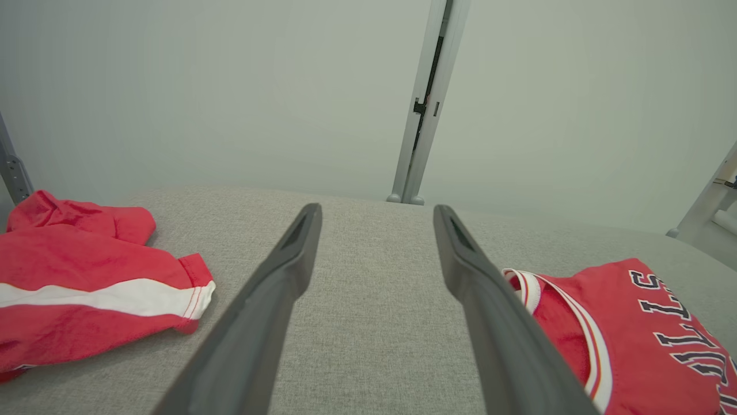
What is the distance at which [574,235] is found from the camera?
1.533ft

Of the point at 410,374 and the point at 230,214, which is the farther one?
the point at 230,214

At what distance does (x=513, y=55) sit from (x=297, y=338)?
726 millimetres

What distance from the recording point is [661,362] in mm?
209

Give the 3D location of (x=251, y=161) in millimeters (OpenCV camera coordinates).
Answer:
(-298, -93, 720)

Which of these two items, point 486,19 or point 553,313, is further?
point 486,19

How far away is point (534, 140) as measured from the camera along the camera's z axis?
2.439 ft

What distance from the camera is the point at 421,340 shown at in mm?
236

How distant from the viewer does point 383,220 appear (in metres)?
0.405

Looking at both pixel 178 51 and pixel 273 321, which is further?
pixel 178 51

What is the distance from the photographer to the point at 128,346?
7.84 inches

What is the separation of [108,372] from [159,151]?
26.00 inches

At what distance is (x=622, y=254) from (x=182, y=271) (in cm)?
59.6

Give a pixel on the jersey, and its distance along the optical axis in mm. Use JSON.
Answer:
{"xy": [634, 328], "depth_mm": 235}

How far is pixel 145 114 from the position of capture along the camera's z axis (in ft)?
2.138

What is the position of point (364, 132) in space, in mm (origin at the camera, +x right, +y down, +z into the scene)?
(-9, -161, 706)

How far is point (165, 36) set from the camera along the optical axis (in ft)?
1.915

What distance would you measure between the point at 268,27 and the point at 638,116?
3.158ft
